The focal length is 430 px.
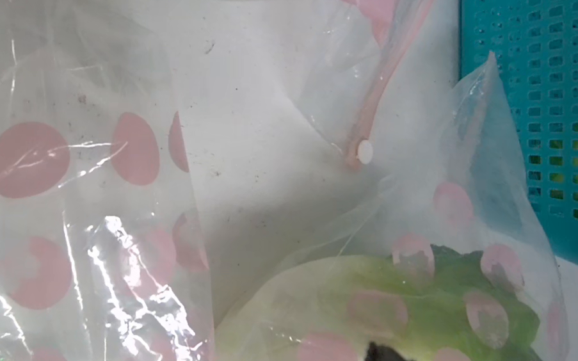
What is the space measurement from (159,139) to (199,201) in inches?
1.63

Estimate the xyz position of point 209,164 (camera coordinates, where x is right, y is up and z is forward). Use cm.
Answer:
(-4.5, 0.9, 24.3)

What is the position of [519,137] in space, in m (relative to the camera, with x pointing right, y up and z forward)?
(0.153, 0.031, 0.362)

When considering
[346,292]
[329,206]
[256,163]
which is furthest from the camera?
[329,206]

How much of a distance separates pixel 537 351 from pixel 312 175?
0.138 meters

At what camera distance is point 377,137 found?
0.345 m

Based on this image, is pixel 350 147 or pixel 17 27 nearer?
pixel 17 27

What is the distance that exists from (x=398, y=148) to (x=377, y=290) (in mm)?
146

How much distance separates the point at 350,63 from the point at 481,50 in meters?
0.125

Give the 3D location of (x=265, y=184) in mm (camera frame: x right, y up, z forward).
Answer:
(-16, -2, 272)

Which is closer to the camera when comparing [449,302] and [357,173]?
[449,302]

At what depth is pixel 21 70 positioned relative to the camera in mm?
169

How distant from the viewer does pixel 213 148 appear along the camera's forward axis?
24.4 cm

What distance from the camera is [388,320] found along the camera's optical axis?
230mm

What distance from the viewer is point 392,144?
0.356 m

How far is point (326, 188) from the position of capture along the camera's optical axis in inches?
12.18

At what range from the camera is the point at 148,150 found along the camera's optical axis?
0.216 metres

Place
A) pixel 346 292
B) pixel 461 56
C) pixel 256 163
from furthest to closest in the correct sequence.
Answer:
pixel 461 56
pixel 256 163
pixel 346 292

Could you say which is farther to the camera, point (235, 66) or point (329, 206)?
point (329, 206)

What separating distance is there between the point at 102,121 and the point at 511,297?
232 mm

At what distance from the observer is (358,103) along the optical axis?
0.325m

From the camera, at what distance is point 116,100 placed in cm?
20.1

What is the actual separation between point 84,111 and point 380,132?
0.223 meters
